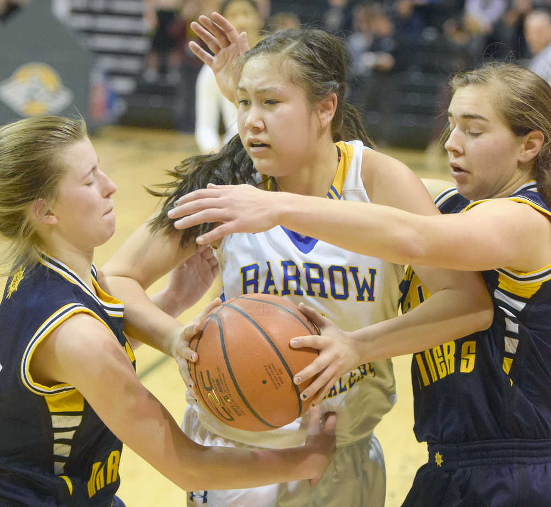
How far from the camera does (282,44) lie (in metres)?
2.16

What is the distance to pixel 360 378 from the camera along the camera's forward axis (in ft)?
7.56

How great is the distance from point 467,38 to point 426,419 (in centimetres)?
1127

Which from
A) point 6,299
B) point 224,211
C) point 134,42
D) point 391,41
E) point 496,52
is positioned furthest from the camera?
point 134,42

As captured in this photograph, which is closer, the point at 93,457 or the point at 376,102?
the point at 93,457

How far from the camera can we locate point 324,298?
2189mm

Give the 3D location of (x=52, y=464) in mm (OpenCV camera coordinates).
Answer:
(-603, 571, 1968)

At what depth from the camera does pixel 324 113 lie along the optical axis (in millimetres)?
2201

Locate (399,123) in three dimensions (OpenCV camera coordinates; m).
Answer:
(2.24, -2.33, 13.09)

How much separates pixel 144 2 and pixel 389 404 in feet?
49.3

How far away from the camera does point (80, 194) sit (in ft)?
6.51

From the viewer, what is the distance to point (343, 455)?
7.75 feet

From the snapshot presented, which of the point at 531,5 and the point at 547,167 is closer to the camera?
the point at 547,167

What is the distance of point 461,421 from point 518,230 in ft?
2.00

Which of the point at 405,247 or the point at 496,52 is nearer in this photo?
the point at 405,247

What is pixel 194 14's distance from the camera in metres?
12.4

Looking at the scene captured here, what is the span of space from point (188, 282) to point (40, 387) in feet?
3.01

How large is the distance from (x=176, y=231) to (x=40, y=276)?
1.64ft

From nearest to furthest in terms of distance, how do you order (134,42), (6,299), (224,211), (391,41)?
(224,211) < (6,299) < (391,41) < (134,42)

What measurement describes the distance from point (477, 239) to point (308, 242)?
58 cm

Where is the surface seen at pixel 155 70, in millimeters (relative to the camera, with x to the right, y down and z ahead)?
(-2361, -3594, 14320)

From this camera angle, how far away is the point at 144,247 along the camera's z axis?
2.34m

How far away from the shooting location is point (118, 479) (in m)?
2.20
